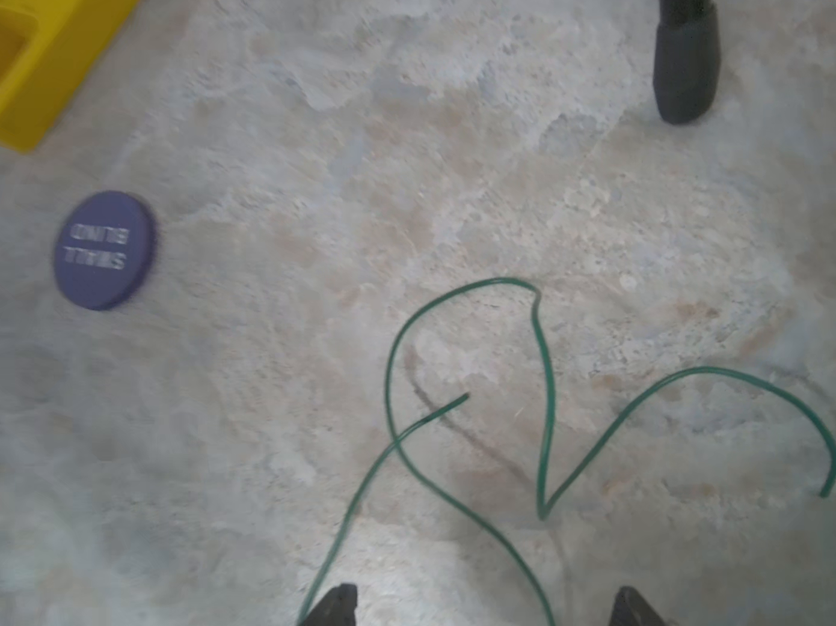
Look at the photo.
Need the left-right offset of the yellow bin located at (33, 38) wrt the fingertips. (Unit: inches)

7.9 left

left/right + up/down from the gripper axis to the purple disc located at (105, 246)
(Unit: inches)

6.4 left, then 2.2 up

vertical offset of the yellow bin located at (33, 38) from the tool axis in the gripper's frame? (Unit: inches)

5.2 up

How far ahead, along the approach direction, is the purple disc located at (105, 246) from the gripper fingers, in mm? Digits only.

114

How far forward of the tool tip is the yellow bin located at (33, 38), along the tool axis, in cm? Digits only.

16.0

